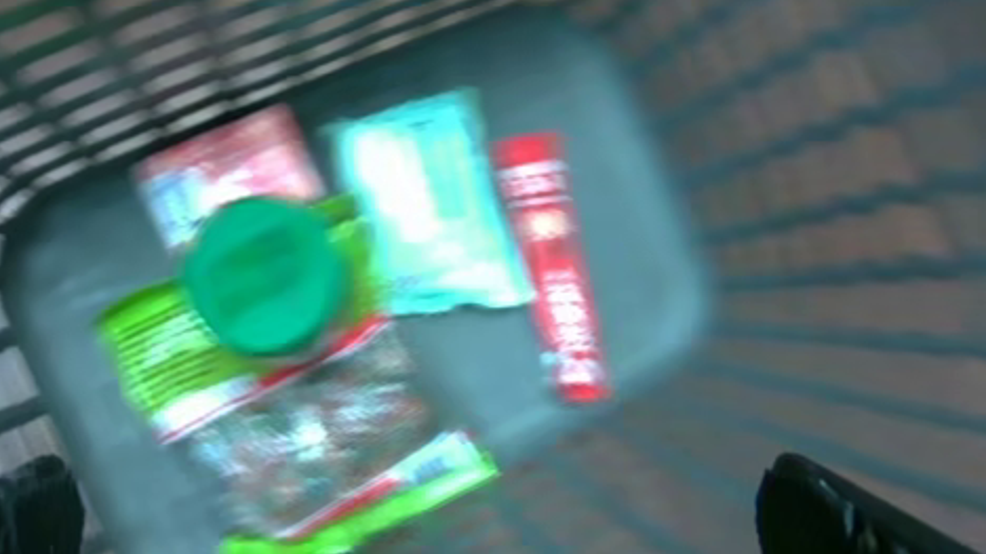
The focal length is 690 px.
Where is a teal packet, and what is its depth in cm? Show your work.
Pixel: (409, 154)
Edge pixels: (398, 107), (457, 307)
Span in pixels = sqrt((457 - 398)**2 + (307 - 107)**2) = 209 px
True span ~ 11.3 cm
Distance = focal length * true span / span in pixels = 690 * 11.3 / 209 = 37.3 cm
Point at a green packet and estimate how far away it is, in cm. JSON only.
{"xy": [447, 468], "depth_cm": 36.4}
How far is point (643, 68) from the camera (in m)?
0.38
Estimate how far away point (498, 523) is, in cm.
32.2
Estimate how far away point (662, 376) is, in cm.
38.8
